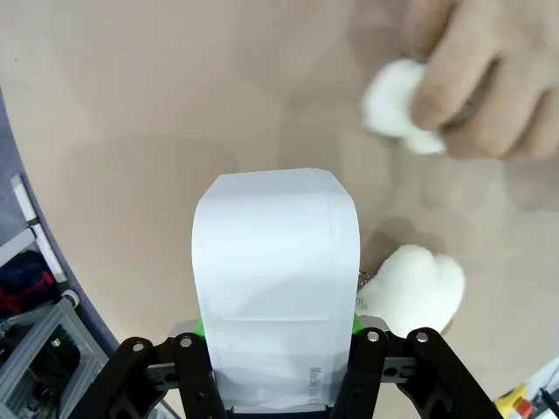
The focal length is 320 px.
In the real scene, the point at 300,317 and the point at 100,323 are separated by one thousand five hundred millimetres, point to point.
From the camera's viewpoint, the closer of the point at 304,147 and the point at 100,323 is the point at 304,147.
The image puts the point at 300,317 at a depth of one hundred millimetres.
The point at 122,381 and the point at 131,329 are one hundred forty-five millimetres apart.
